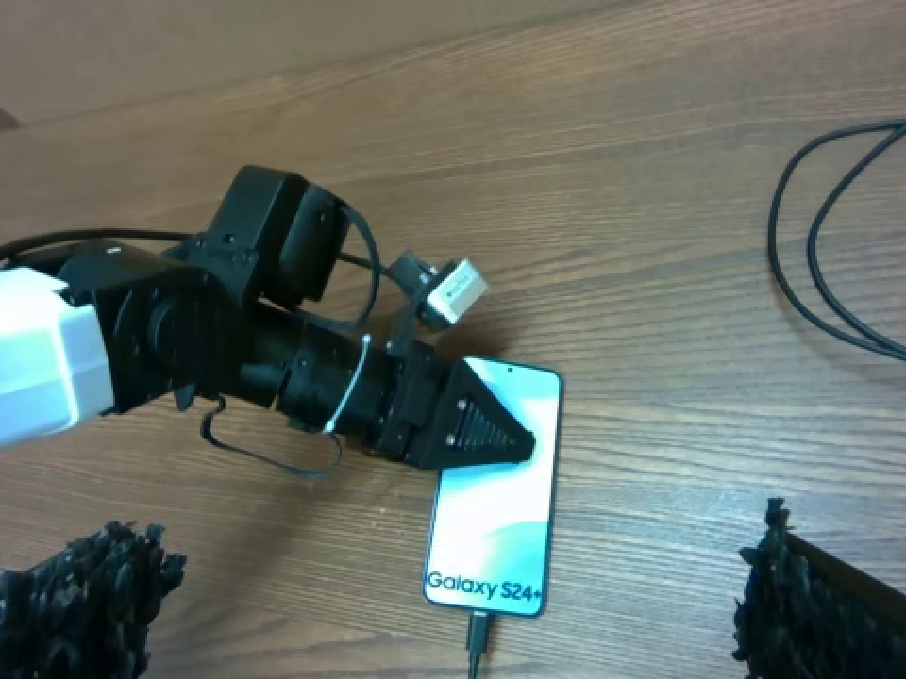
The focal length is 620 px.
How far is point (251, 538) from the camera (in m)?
0.462
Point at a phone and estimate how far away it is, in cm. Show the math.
Location: (491, 519)
Opposite edges: (441, 478), (553, 494)
Size in pixels = sqrt((553 - 441)^2 + (494 - 478)^2) = 113 px
Actual size: about 7.3 cm
Depth = focal length * actual size / size in pixels = 620 * 7.3 / 113 = 40.1 cm
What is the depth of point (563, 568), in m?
0.379
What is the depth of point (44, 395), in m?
0.230
